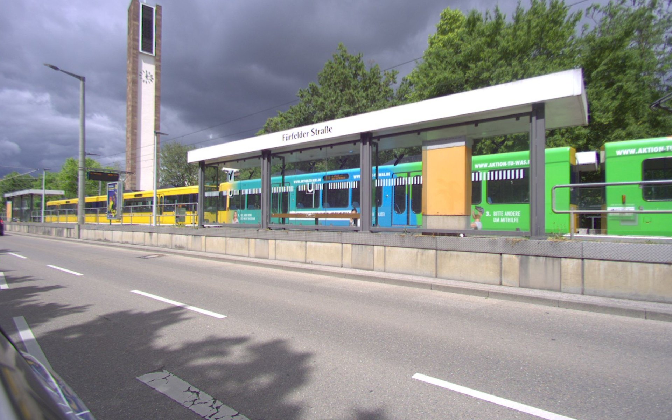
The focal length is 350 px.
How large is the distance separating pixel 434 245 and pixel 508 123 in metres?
3.01

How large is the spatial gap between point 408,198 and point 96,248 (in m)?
13.9

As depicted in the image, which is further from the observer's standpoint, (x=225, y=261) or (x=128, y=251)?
(x=128, y=251)

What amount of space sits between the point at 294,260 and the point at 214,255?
3.41m

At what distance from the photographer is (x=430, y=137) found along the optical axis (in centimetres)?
860

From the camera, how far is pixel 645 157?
30.4ft

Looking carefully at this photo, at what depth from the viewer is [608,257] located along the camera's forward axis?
17.5 feet

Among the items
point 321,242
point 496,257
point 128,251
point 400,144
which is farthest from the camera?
point 128,251

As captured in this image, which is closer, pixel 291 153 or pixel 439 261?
pixel 439 261

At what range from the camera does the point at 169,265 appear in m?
10.1

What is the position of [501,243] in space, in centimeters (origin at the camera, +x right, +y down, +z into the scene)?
(308, 60, 629)

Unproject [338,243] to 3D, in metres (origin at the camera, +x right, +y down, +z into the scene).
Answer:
(0.18, 0.81, 8.55)

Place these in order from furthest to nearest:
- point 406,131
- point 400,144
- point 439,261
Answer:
point 400,144 > point 406,131 > point 439,261

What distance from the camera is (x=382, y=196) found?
560 inches

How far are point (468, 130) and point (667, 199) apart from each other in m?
5.82

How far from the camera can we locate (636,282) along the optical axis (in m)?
5.13

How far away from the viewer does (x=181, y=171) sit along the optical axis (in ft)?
125

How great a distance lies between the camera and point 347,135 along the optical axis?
8.54m

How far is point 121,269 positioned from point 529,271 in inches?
390

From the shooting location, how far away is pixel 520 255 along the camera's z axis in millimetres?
6086

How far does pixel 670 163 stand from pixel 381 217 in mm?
9091

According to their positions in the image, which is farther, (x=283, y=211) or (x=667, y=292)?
(x=283, y=211)

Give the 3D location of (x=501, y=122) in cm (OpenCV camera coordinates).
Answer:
(359, -176, 736)
